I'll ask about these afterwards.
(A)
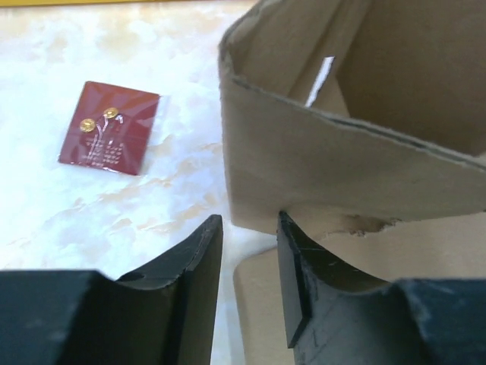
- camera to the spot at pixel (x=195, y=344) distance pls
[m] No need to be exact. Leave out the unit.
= 0.09
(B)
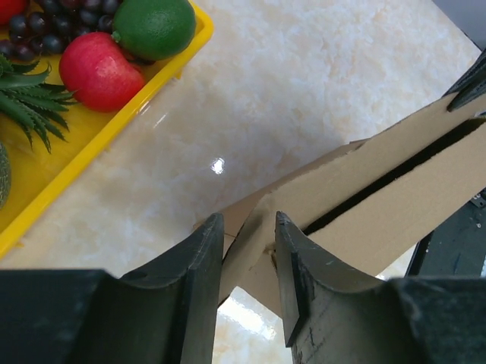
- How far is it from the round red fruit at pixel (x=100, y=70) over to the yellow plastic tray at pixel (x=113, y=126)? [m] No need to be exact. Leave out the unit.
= 0.05
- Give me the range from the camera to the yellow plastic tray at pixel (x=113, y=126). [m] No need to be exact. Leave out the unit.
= 0.28
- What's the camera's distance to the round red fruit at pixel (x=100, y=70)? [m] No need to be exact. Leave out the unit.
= 0.28
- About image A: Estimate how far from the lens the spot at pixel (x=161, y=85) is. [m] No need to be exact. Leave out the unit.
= 0.24
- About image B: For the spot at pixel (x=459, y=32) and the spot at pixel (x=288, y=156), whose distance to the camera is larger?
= spot at pixel (x=459, y=32)
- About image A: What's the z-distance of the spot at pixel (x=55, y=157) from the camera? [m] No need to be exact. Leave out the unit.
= 0.22
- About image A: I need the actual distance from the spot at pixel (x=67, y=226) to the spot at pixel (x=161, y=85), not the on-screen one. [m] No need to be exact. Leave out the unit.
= 0.13
